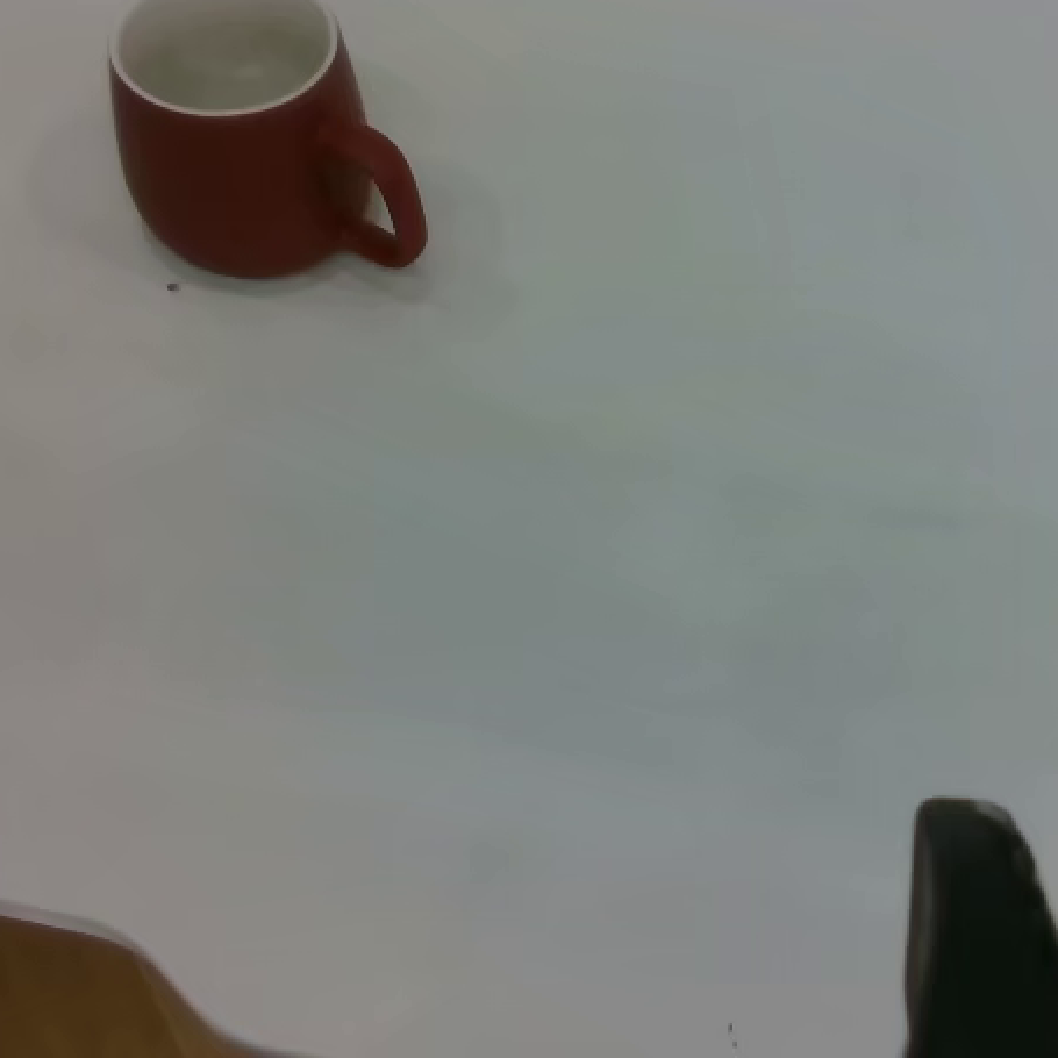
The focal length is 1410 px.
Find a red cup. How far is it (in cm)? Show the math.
Location: (233, 138)
Edge pixels: (120, 150), (363, 109)
Apparent span = √((363 - 120)² + (150 - 109)²) = 246 px
Actual span ≈ 9.2 cm
Depth = focal length × actual span / apparent span = 1410 × 9.2 / 246 = 52.7 cm
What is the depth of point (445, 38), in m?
0.664
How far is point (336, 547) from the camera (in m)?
0.524
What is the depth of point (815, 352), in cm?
59.0
